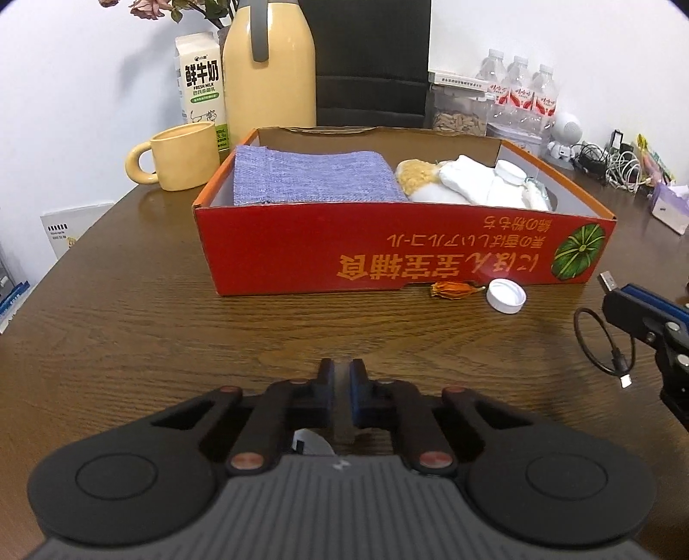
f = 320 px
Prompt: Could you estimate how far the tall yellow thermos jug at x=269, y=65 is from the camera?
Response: 342 mm

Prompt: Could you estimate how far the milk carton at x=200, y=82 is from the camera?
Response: 422 mm

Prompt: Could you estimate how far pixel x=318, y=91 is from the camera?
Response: 490 mm

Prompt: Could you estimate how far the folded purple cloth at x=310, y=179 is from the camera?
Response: 243 mm

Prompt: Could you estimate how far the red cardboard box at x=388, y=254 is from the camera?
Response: 202 mm

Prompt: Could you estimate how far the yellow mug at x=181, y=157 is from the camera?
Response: 352 mm

